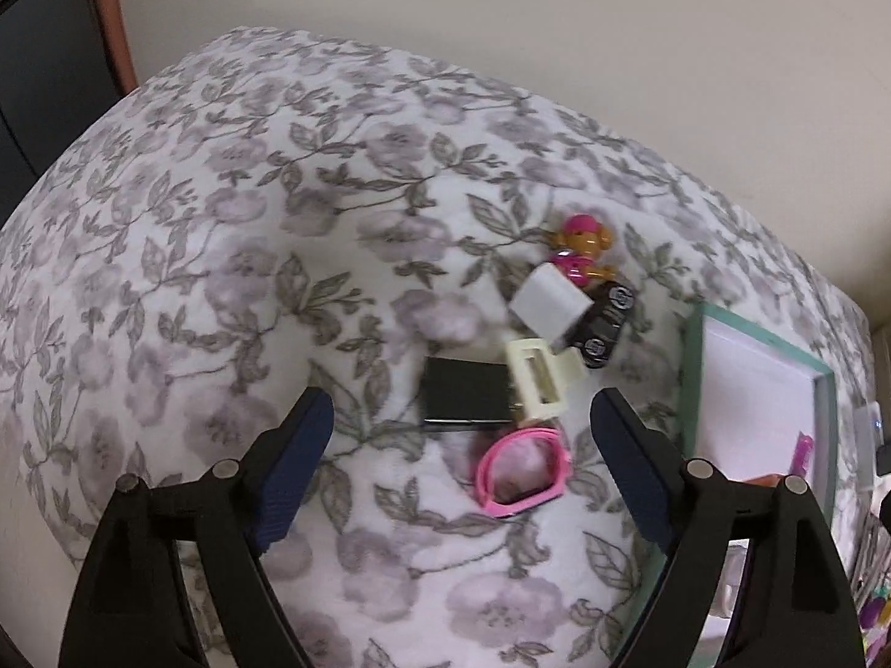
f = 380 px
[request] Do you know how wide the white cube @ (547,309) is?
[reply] 4.3 centimeters
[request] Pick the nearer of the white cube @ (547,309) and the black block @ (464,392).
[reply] The black block
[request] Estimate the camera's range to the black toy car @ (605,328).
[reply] 25.3 centimeters
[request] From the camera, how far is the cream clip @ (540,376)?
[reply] 22.9 centimeters
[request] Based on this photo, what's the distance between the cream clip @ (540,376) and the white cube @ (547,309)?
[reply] 4.5 centimeters
